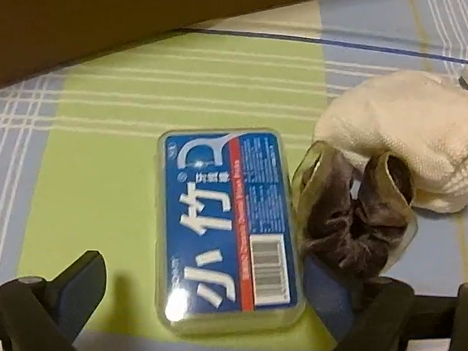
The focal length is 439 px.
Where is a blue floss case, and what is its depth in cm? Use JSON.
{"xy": [231, 230], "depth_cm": 16.5}
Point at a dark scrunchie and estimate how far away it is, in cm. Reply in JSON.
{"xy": [355, 218], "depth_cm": 16.5}
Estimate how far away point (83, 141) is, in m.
0.22
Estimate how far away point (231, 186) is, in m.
0.17
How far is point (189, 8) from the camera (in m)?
0.24
